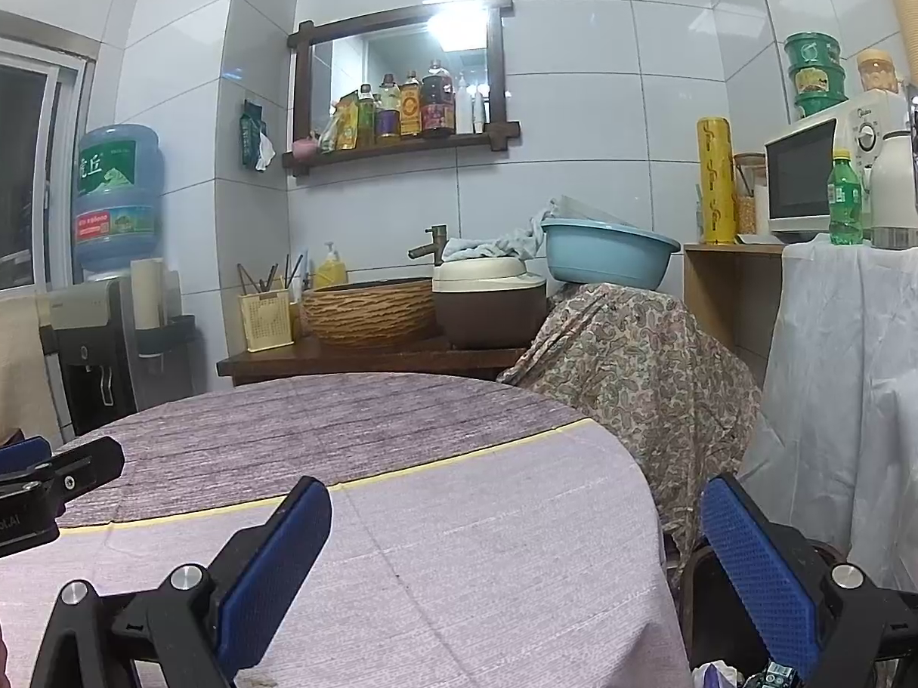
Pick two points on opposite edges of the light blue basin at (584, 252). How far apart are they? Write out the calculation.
True size ≈ 30.0 cm
Edges: (546, 248), (669, 259)
Size in pixels = √((669 - 546)² + (259 - 248)²) = 123 px
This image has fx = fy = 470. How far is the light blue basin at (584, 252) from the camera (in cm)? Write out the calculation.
Distance = focal length · true size / size in pixels = 470 · 30.0 / 123 = 114.6 cm
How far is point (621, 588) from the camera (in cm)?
26.2
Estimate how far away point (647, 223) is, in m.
1.401
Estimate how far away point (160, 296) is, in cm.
88.2
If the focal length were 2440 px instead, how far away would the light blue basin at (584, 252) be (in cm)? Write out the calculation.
Distance = focal length · true size / size in pixels = 2440 · 30.0 / 123 = 595.1 cm
